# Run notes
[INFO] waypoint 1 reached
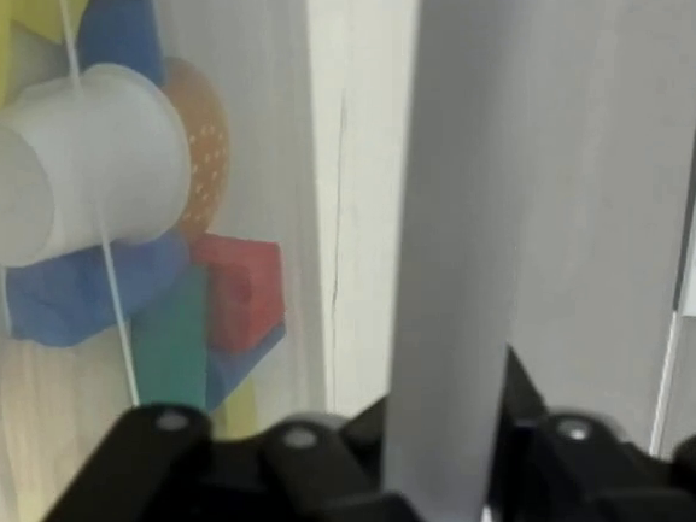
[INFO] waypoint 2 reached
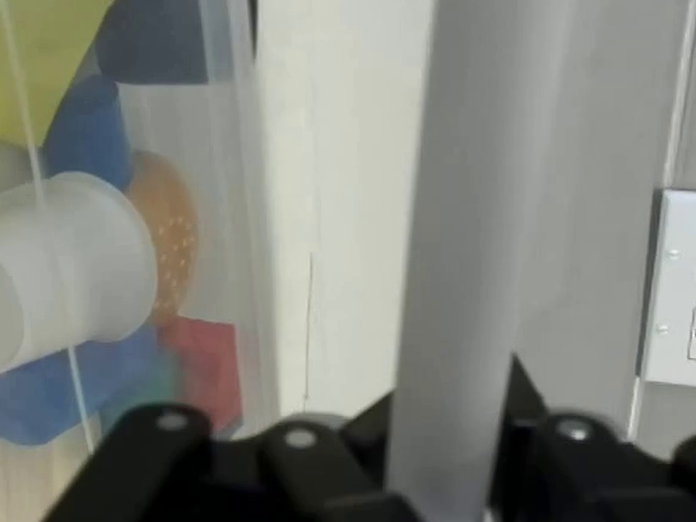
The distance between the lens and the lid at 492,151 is 10.3 cm.
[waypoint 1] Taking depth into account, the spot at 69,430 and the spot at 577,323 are 35.6 cm apart.
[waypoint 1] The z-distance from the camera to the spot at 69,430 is 27.0 cm.
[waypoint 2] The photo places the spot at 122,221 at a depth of 23.8 cm.
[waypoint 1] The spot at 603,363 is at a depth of 54.8 cm.
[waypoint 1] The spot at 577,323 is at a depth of 54.5 cm.
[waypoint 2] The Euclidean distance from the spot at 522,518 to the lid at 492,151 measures 6.3 cm.
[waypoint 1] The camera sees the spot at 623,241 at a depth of 51.8 cm.
